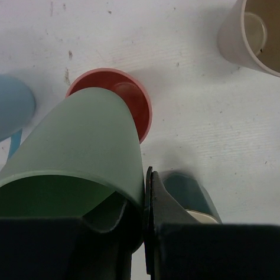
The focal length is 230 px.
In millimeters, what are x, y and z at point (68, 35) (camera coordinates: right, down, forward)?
(-88, -129, 288)

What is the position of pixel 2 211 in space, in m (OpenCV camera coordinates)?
(-0.067, 0.035, 0.115)

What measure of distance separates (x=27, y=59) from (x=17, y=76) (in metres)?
0.03

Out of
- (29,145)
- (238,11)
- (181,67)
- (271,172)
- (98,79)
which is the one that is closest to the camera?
(29,145)

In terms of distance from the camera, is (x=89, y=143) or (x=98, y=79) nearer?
(x=89, y=143)

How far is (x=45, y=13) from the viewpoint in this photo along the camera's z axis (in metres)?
0.28

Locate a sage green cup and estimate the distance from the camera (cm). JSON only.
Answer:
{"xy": [75, 146], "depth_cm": 10.5}

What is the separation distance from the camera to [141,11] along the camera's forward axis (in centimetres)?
27.2

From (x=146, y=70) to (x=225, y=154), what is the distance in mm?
157

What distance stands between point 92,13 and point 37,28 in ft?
0.24

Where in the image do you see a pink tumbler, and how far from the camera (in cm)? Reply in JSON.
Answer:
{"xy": [136, 105], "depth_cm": 28.9}

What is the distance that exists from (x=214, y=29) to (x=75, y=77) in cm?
18.3

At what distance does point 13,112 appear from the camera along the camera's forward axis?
256 mm

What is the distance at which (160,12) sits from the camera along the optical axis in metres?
0.27

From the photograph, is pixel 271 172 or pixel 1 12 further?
pixel 271 172

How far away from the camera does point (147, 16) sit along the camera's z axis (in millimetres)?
273

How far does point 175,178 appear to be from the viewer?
11.70 inches

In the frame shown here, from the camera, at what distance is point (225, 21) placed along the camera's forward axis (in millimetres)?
223

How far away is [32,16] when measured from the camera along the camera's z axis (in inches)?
11.25
